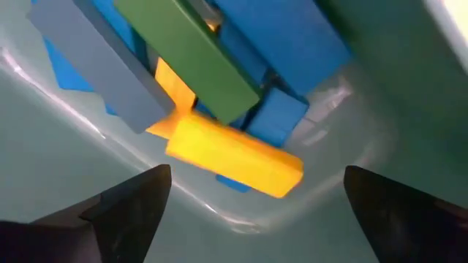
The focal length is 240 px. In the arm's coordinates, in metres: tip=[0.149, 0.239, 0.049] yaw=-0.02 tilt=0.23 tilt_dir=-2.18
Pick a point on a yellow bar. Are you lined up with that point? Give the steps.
Yellow bar: pixel (234, 154)
Going straight down, the gripper lands at: (260, 145)
Gap right in the picture ≈ -0.013 m
Gap up in the picture ≈ -0.003 m
Picture right, in the arm's axes = (cos(yaw), sin(yaw)) = (cos(-0.02), sin(-0.02)) = (1.000, -0.020)
Picture up, in the arm's axes = (-sin(yaw), cos(yaw)) = (0.020, 1.000)
Move = gap right × picture right + gap up × picture up = -0.013 × (1.000, -0.020) + (-0.003) × (0.020, 1.000) = (-0.013, -0.003) m
Goal = tip + move = (0.149, 0.239) + (-0.013, -0.003) = (0.136, 0.236) m
Distance to move = √((-0.013)² + (-0.003)²) = 0.013 m
Lined up (within 0.02 m)? 0.013 < 0.02, so yes
